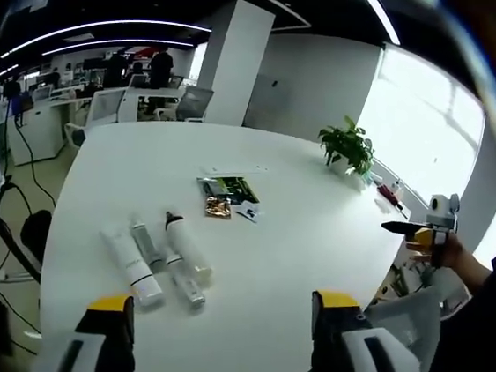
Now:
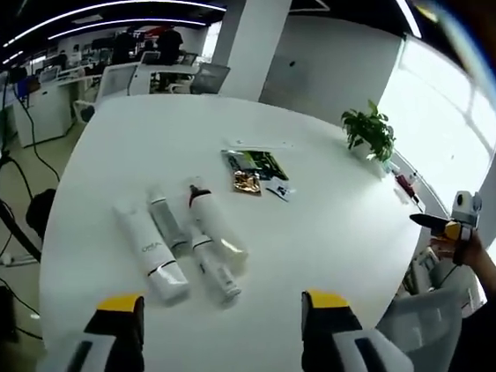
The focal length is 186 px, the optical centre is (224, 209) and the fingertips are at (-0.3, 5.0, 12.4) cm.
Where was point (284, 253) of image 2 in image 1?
[249, 269]
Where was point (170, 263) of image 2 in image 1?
[147, 276]
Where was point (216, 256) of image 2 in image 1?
[185, 272]
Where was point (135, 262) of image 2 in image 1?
[119, 276]
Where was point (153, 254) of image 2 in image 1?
[134, 270]
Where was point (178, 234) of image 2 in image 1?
[154, 254]
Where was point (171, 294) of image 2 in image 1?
[148, 302]
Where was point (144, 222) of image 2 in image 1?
[127, 244]
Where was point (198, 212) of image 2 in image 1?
[172, 235]
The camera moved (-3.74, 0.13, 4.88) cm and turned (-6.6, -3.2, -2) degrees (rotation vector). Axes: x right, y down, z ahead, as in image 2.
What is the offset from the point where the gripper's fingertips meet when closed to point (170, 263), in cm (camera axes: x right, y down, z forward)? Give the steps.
In image 1: (147, 276)
Lens distortion: too large to triangulate
Depth by eye ≈ 21.4 cm
Right of the camera ≈ -6.6 cm
Down from the camera ≈ 6.5 cm
From the fingertips = (right, down, depth) - fingertips = (-6.6, 6.5, 21.4) - (-0.3, 5.0, 12.4) = (-6.3, 1.5, 9.0) cm
Between the fingers? no
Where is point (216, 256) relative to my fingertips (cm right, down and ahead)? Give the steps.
In image 1: (185, 272)
Lens distortion: too large to triangulate
Depth by eye ≈ 24.0 cm
Right of the camera ≈ -1.1 cm
Down from the camera ≈ 6.2 cm
From the fingertips = (right, down, depth) - fingertips = (-1.1, 6.2, 24.0) - (-0.3, 5.0, 12.4) = (-0.8, 1.2, 11.6) cm
Between the fingers? no
